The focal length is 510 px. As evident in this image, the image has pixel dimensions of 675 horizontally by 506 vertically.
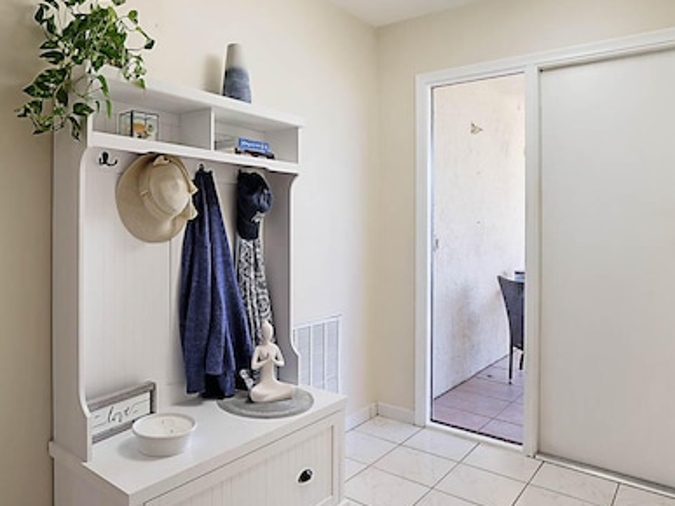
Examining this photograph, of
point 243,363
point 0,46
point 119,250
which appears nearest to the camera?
point 0,46

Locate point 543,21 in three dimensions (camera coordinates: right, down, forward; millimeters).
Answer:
(1051, -1198, 2698)

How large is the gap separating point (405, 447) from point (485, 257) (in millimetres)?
2021

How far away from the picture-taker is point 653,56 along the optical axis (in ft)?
8.12

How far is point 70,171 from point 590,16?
248cm

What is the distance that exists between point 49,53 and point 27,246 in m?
0.63

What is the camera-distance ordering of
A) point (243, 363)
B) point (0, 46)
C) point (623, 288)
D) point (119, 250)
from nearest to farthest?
point (0, 46) → point (119, 250) → point (243, 363) → point (623, 288)

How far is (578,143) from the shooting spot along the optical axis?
8.79 feet

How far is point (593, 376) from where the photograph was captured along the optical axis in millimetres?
2713

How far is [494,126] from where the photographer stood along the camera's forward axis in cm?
442

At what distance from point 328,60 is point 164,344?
5.91 feet

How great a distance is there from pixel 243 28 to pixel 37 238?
4.44ft

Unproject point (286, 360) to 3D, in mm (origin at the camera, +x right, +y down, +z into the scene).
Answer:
(-239, 484, 2356)

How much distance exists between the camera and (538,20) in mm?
2711

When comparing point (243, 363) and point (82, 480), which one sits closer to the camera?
point (82, 480)

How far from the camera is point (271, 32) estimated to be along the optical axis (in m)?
2.49

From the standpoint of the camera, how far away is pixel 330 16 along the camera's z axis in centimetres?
287

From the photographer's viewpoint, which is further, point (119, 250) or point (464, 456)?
point (464, 456)

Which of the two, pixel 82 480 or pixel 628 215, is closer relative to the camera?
pixel 82 480

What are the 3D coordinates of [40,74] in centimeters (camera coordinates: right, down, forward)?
(-97, -58, 157)

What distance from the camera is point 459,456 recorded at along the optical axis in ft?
9.33

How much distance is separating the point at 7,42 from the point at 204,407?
1469 mm

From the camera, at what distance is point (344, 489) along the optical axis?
7.65 feet
